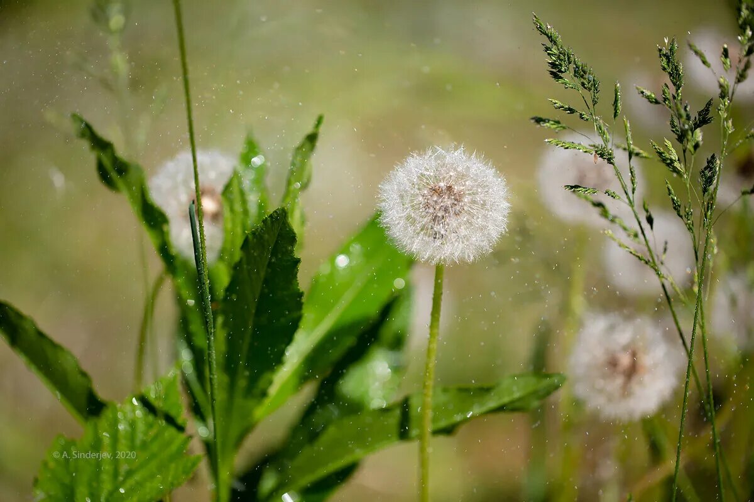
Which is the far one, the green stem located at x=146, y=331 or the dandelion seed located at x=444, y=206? green stem
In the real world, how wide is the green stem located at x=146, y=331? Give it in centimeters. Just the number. 0.4
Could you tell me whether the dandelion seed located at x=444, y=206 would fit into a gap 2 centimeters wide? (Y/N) N.
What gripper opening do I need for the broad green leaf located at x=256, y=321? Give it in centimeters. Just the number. 2.7
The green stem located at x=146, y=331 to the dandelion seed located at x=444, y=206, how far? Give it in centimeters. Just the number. 13.7
